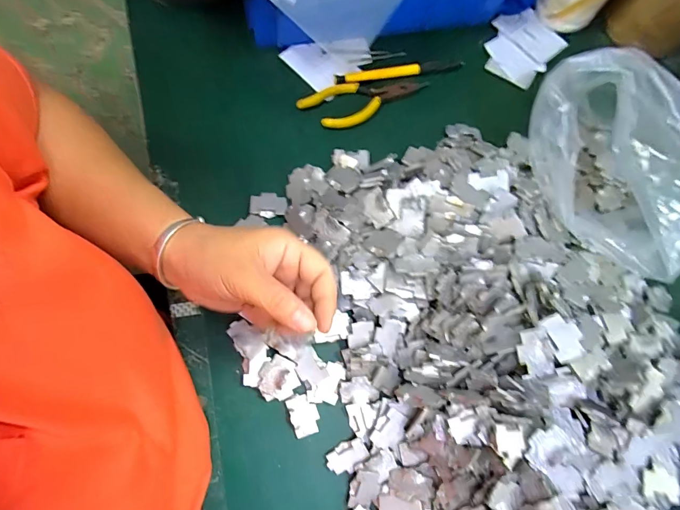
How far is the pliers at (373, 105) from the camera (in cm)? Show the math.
Edge pixels: (295, 106), (427, 84)
True span across the view ≈ 14.0 cm
Span in the image = √((427 − 295)² + (106 − 84)²) = 134 px
Focal length ≈ 370 px
Distance = focal length × true span / span in the image = 370 × 14.0 / 134 = 38.7 cm
